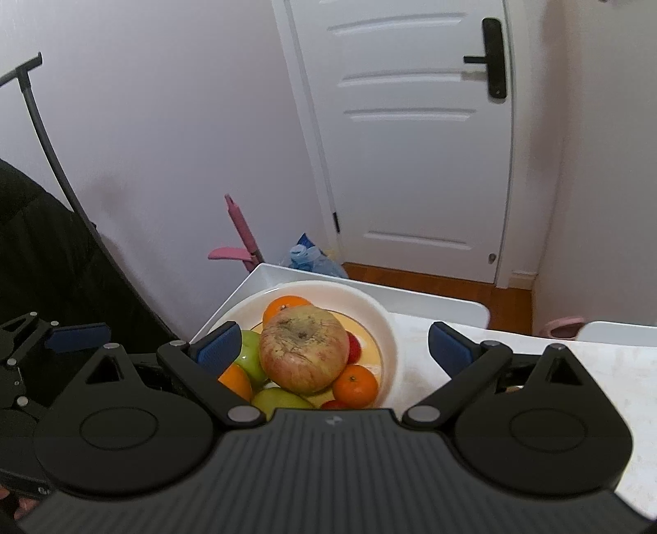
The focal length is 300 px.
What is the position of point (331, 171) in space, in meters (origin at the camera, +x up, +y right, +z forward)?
(0.352, -0.003, 1.298)

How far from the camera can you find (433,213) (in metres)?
1.211

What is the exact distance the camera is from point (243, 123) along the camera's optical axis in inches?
36.10

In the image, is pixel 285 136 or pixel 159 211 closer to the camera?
pixel 159 211

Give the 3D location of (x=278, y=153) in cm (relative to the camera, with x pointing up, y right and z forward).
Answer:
(37.4, -20.4, 110.6)

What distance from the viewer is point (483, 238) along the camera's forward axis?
3.846 ft

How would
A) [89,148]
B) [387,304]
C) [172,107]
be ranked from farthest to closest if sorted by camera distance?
1. [172,107]
2. [89,148]
3. [387,304]

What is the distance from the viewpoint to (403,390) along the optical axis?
0.830 feet

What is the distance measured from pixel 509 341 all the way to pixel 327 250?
129.9 centimetres

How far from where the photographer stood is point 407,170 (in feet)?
3.754

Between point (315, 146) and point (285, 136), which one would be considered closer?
point (285, 136)

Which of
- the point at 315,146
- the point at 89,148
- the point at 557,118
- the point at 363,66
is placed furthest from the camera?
the point at 315,146

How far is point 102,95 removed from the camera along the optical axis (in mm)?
478

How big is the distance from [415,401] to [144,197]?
732mm

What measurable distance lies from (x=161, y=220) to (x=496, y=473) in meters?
0.834

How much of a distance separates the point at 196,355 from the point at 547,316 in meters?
1.143

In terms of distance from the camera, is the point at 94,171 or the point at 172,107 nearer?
the point at 94,171

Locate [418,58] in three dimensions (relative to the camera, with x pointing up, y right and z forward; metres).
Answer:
(0.653, 0.290, 0.852)

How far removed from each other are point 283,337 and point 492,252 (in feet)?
3.981

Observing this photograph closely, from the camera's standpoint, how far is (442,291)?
1.345m

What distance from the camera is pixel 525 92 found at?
74.6 cm

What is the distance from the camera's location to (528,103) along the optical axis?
766 mm

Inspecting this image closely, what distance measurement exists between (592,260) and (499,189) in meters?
0.539
